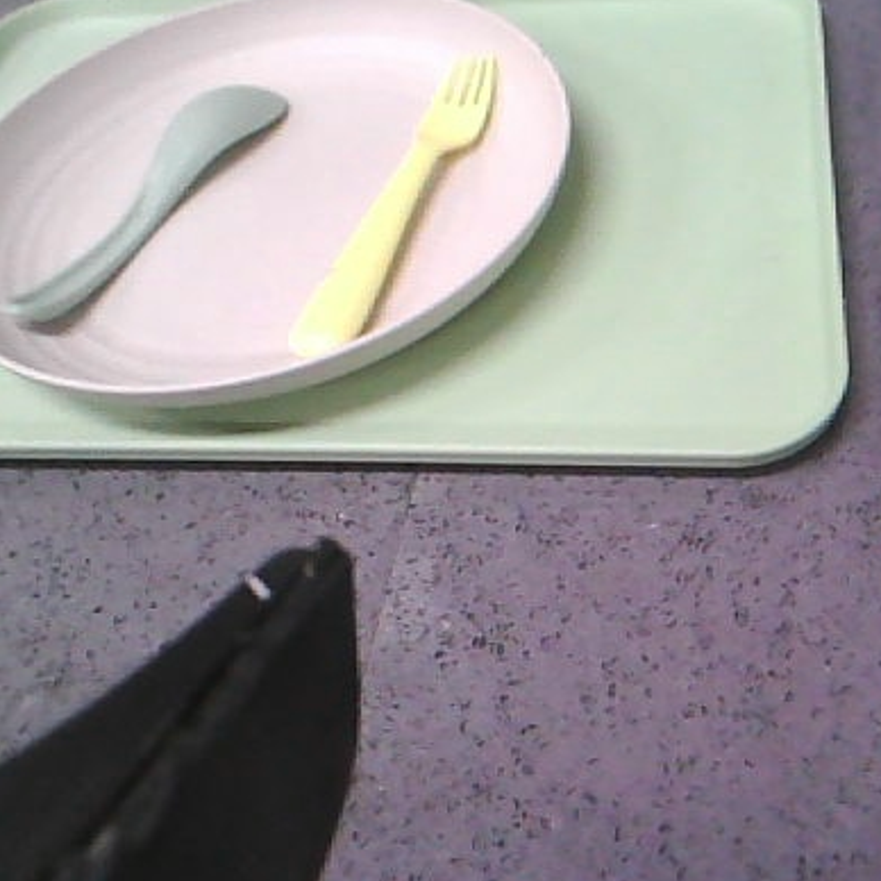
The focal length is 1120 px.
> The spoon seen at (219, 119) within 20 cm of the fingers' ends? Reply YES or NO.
NO
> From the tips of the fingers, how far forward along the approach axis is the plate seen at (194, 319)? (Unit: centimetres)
26.1 cm
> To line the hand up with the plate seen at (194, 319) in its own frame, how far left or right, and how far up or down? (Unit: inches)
5.8 in to the left, 2.6 in down
